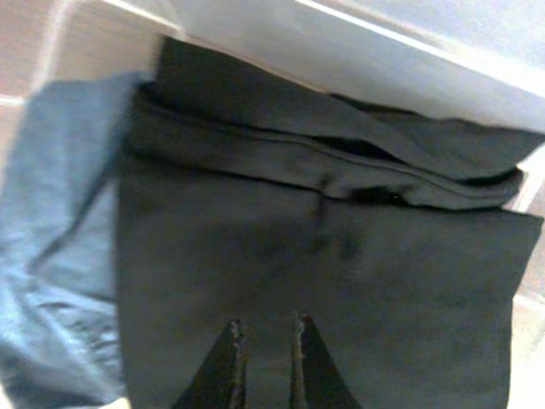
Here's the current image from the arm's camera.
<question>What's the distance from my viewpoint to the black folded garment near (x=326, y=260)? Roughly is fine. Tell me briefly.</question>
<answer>The camera is 17 cm from the black folded garment near (x=326, y=260).</answer>
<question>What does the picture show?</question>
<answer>A black piece of clothing or fabric lies on a tiled surface beside a blue denim-like cloth, with dark gripper fingers at the bottom and a pale grey object along the top.</answer>
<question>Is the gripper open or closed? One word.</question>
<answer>Open</answer>
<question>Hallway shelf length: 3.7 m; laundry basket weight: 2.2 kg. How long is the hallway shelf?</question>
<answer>3.7 m</answer>
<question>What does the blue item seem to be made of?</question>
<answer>Denim fabric</answer>
